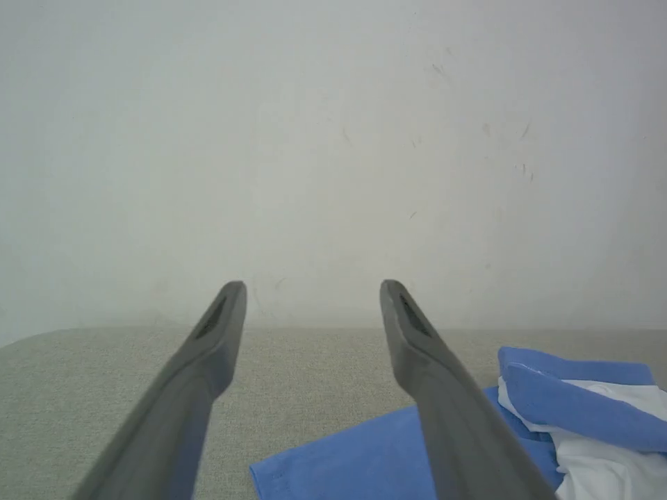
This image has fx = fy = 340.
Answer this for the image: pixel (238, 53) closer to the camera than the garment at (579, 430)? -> no
